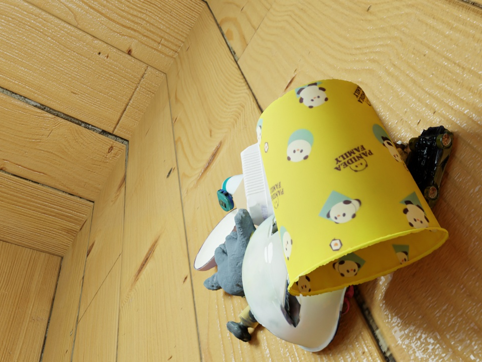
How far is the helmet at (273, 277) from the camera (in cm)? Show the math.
Edges: (246, 247), (334, 336)
Actual size ≈ 22.2 cm
Size in the image = √((334 − 246)² + (336 − 247)²) = 125 px
Focal length ≈ 460 px
Distance = focal length × actual size ÷ size in the image = 460 × 22.2 ÷ 125 = 81.7 cm
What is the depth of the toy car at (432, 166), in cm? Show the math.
Edges: (449, 130), (428, 204)
Actual size ≈ 12.3 cm
Size in the image = √((449 − 428)² + (204 − 130)²) = 77 px
Distance = focal length × actual size ÷ size in the image = 460 × 12.3 ÷ 77 = 73.5 cm
